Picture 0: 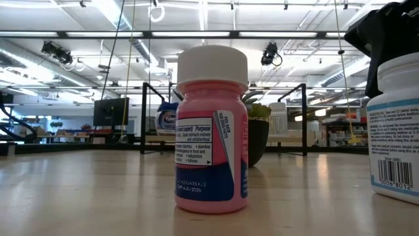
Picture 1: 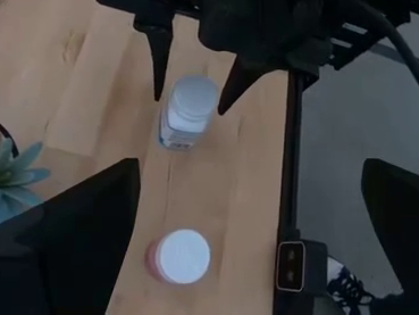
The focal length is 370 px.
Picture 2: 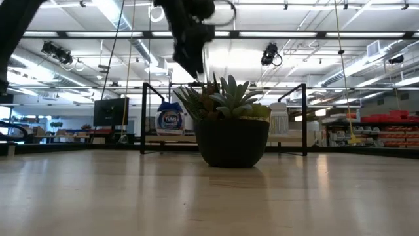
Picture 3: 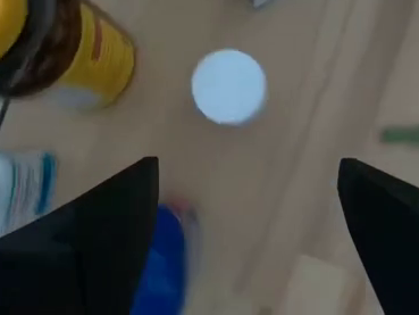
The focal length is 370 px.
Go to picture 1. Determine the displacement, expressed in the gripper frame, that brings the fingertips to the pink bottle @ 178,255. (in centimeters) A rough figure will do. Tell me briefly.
4 centimetres to the left, 14 centimetres down and 12 centimetres forward to reach the pink bottle @ 178,255.
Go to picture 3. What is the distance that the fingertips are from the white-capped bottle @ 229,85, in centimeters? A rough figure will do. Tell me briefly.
Approximately 8 centimetres.
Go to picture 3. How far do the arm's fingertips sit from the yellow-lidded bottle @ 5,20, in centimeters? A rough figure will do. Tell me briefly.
Estimated at 11 centimetres.
